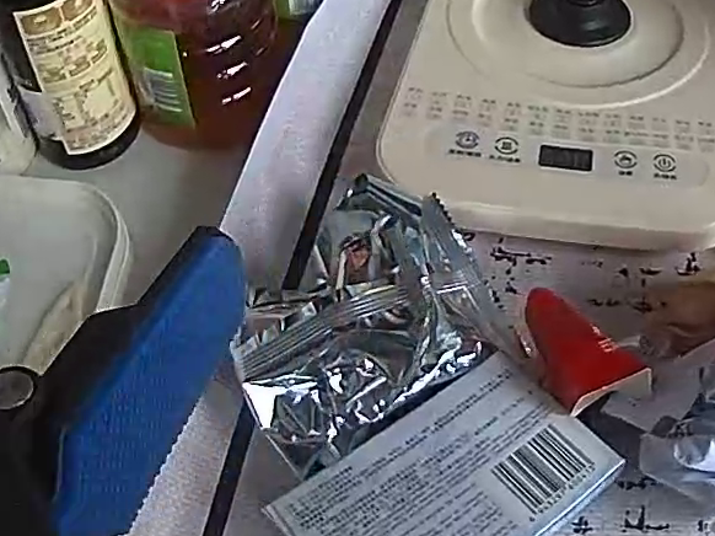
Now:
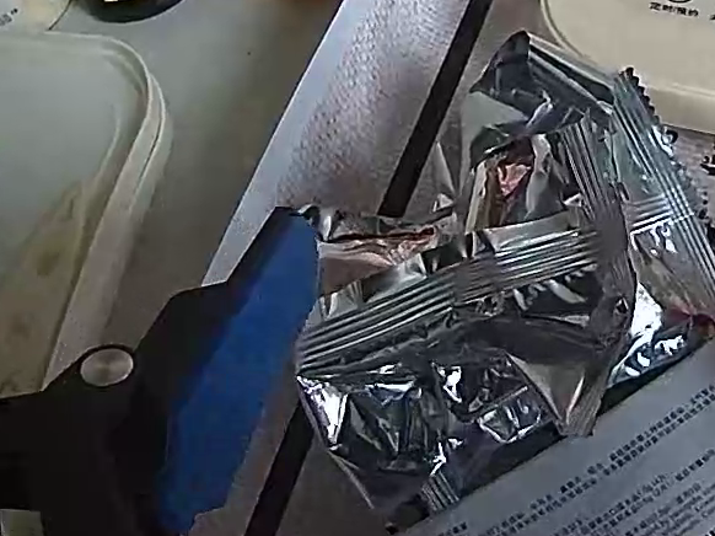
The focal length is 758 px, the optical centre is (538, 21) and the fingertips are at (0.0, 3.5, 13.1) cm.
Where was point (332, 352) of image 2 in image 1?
[263, 365]
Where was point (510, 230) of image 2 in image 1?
[360, 286]
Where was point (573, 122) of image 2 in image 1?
[397, 226]
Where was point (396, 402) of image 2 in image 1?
[303, 398]
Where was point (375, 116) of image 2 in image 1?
[273, 229]
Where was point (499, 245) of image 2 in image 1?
[354, 294]
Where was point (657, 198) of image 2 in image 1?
[456, 274]
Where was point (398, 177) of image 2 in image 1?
[292, 266]
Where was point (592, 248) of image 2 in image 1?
[407, 294]
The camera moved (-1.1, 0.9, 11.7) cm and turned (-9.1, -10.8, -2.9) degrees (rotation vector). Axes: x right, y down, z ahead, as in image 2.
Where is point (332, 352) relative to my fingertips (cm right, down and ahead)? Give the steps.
Same point in image 1: (263, 365)
Lens distortion: too large to triangulate
Depth ≈ 13.8 cm
Right of the camera ≈ -4.1 cm
Down from the camera ≈ 6.6 cm
From the fingertips = (right, down, depth) - fingertips = (-4.1, 6.6, 13.8) - (0.0, 3.5, 13.1) = (-4.1, 3.1, 0.7) cm
Between the fingers? no
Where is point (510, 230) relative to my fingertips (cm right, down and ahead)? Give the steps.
Same point in image 1: (360, 286)
Lens distortion: too large to triangulate
Depth ≈ 13.6 cm
Right of the camera = (x - centre x) · depth / focal length = (510 - 538) · 13.6 / 758 = -0.5 cm
Down from the camera = (y - centre y) · depth / focal length = (230 - 21) · 13.6 / 758 = 3.7 cm
From the fingertips = (right, down, depth) - fingertips = (-0.5, 3.7, 13.6) - (0.0, 3.5, 13.1) = (-0.5, 0.2, 0.5) cm
Between the fingers? yes
